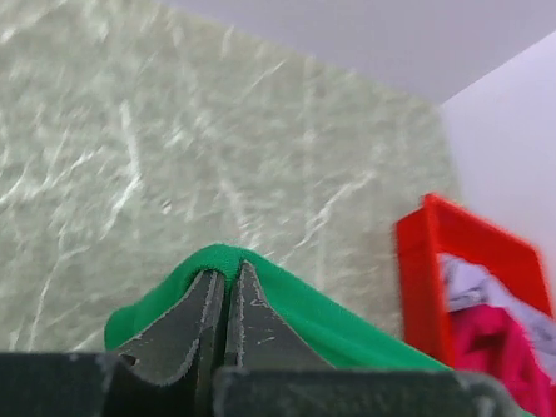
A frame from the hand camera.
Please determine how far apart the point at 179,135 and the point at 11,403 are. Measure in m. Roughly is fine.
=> About 0.54 m.
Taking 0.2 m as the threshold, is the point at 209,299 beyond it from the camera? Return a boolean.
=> false
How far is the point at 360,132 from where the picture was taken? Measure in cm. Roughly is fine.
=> Roughly 78 cm.
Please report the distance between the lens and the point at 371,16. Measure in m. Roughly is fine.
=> The point at 371,16 sits about 0.73 m away.
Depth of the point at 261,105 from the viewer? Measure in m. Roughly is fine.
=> Somewhere near 0.66 m.
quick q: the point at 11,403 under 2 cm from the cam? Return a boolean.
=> false
